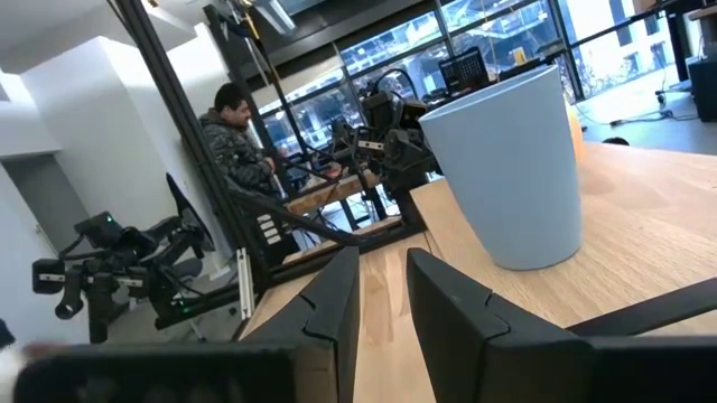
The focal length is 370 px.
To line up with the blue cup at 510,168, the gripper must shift right.
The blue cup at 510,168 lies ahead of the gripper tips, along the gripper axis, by 8 cm.
